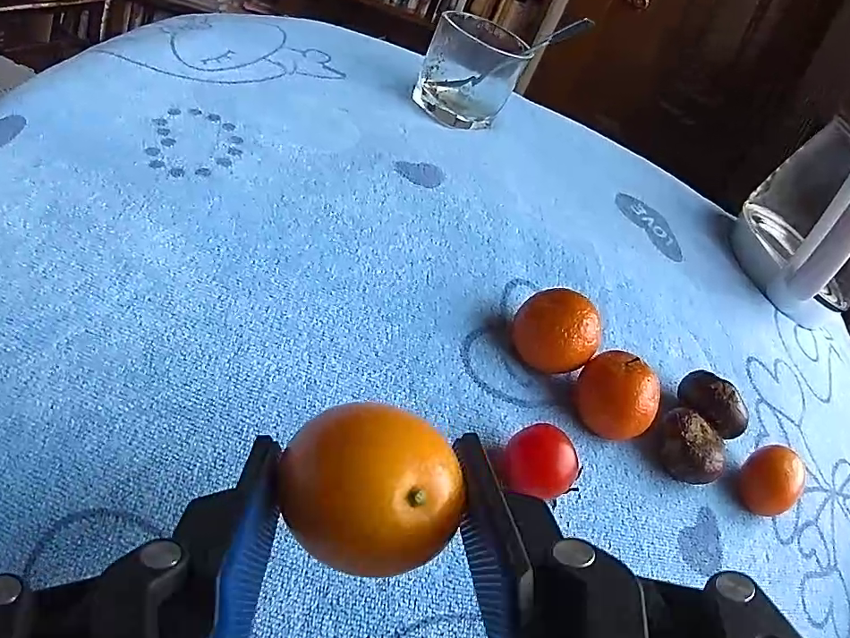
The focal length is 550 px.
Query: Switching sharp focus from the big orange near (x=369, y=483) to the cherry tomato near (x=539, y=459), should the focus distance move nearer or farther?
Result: Farther.
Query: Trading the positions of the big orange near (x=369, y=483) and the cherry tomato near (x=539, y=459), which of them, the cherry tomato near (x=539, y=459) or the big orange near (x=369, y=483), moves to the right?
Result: The big orange.
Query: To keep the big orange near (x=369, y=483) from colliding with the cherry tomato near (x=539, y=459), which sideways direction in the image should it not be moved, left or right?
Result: Right.
